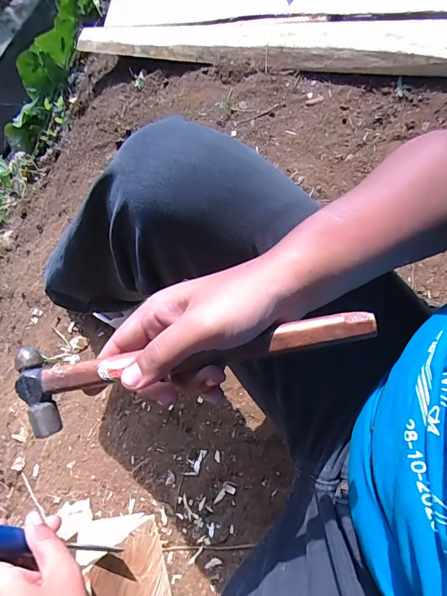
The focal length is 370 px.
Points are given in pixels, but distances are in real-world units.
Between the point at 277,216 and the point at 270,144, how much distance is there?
53.1cm

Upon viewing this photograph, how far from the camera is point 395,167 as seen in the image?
0.30 meters

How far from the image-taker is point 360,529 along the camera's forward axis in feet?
1.05

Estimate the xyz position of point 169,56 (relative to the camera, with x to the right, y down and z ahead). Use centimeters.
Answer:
(-13.9, -62.3, 93.5)

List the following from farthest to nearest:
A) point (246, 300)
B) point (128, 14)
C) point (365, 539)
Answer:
point (128, 14)
point (365, 539)
point (246, 300)

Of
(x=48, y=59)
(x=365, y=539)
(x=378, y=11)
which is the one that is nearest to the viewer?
(x=365, y=539)

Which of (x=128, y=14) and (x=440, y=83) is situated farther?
(x=128, y=14)

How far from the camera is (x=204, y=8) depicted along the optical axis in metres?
0.97

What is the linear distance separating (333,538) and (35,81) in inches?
98.41

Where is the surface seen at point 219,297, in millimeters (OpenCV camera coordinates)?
(-3, -1, 226)

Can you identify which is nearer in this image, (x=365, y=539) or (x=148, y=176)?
(x=148, y=176)

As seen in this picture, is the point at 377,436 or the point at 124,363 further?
the point at 377,436

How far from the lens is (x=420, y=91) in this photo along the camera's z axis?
0.71 metres

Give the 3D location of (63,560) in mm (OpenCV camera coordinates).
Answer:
(-134, 220, 312)

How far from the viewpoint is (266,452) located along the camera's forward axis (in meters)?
0.58

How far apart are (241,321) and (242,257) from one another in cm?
7.9

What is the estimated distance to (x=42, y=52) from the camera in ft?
6.61

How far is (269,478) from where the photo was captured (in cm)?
57.2

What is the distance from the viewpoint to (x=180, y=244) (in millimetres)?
282

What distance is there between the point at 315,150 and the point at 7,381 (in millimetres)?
842

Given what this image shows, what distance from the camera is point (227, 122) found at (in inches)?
31.24

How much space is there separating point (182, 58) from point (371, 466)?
0.99m

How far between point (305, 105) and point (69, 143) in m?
0.73
